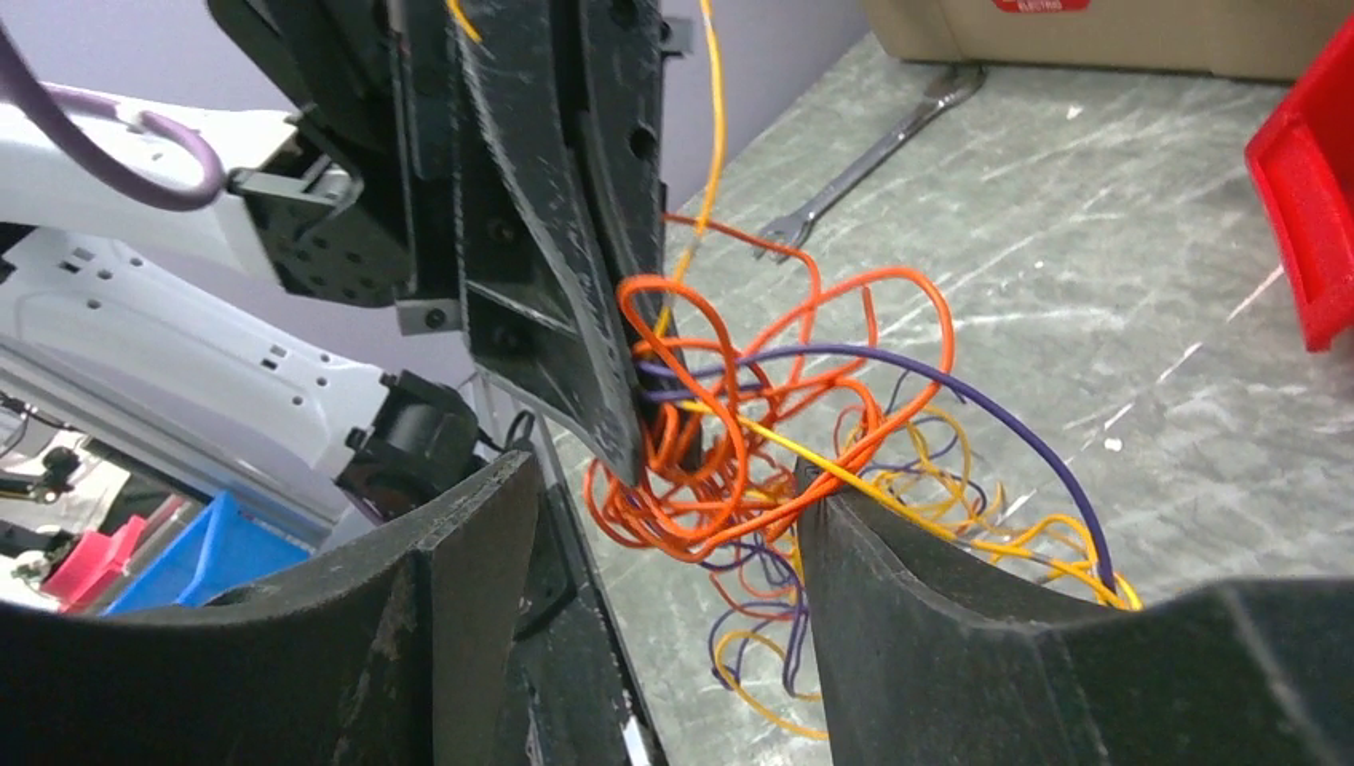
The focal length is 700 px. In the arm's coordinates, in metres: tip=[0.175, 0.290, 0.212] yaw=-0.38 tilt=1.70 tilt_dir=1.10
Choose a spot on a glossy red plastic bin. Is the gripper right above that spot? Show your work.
Glossy red plastic bin: pixel (1300, 152)
Spot straight below the gripper: (662, 466)
Error right in the image ≈ 0.209 m
Error up in the image ≈ 0.176 m
Image right, in the arm's axes = (cos(yaw), sin(yaw)) = (cos(-0.38), sin(-0.38)) = (0.929, -0.371)
Image up, in the arm's axes = (-sin(yaw), cos(yaw)) = (0.371, 0.929)
Move = error right × image right + error up × image up = 0.209 × (0.929, -0.371) + 0.176 × (0.371, 0.929) = (0.259, 0.086) m
Goal = tip + move = (0.175, 0.290) + (0.259, 0.086) = (0.434, 0.376) m
Length of the move = √(0.259² + 0.086²) = 0.273 m
Lined up (within 0.02 m)? 0.273 ≥ 0.02, so no
